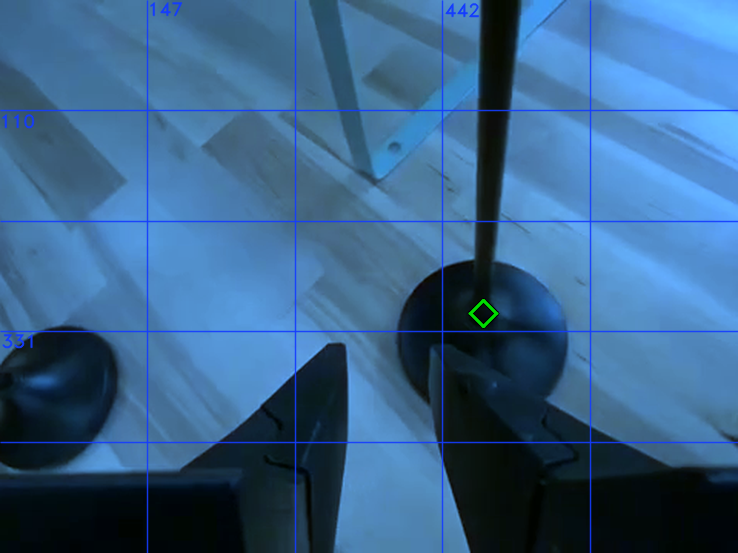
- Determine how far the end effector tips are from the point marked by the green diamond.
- About 87 mm from the point marked by the green diamond.
